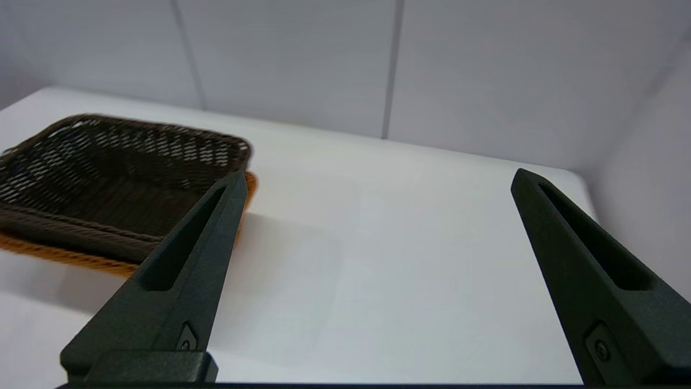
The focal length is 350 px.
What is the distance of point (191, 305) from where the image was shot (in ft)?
0.266

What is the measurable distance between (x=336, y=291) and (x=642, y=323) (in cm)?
40.1

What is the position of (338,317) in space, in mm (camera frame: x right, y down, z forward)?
(-9, 147, 425)

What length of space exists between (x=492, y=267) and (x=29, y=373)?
0.560 metres

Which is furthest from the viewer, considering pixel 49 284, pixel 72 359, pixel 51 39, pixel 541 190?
pixel 51 39

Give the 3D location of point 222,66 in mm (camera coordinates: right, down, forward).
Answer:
(-236, -249, 663)

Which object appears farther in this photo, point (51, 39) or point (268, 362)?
point (51, 39)

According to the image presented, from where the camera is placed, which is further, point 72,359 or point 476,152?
point 476,152

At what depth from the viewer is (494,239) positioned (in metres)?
0.517

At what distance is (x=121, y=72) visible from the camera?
745mm

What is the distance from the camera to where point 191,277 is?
81mm

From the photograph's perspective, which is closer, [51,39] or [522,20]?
[522,20]

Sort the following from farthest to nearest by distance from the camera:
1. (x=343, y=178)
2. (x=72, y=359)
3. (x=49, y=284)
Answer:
(x=343, y=178) > (x=49, y=284) > (x=72, y=359)

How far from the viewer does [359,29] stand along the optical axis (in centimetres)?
54.8

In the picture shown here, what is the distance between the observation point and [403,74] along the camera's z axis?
22.88 inches

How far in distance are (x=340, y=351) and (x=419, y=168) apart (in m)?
0.355

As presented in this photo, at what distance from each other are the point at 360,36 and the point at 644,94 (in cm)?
43.2

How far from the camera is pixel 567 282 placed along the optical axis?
92mm

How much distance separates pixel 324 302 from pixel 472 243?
9.24 inches

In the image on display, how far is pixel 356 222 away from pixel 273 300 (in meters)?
0.172

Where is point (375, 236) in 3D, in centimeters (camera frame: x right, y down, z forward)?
(4.3, 5.9, 51.9)

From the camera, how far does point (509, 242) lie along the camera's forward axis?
1.688 ft

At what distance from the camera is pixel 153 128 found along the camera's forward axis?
0.483 metres
